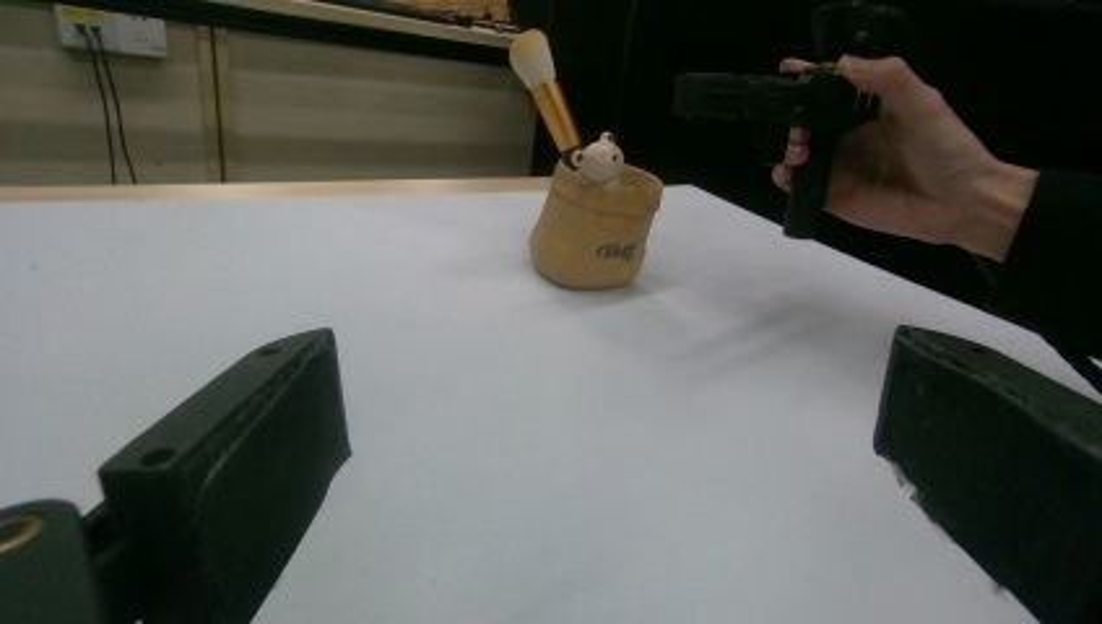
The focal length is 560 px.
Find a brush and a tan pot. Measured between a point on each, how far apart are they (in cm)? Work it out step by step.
Brush: pixel (528, 50), depth ≈ 34.7 cm
Tan pot: pixel (586, 243), depth ≈ 37.3 cm
Offset across the image ≈ 12.2 cm
Depth offset = 37.3 − 34.7 = 2.6 cm
Straight-line distance = √(offset across the image² + depth offset²) = √(12.2² + 2.6²) = 12.5 cm
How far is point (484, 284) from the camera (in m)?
0.371
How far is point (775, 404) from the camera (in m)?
0.312
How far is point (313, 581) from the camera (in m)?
0.170
